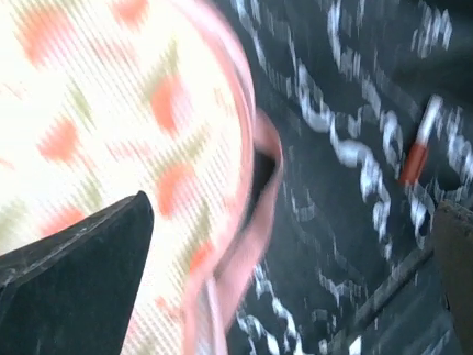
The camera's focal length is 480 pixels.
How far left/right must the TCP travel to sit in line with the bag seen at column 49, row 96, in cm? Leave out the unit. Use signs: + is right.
-12.2

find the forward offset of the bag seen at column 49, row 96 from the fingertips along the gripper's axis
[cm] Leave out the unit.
9.0

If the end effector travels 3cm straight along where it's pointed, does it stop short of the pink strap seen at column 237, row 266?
Yes.

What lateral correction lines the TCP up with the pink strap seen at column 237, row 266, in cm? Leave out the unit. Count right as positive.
-3.6

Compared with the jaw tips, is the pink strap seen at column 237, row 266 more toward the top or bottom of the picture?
Bottom.

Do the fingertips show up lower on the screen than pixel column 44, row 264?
No.

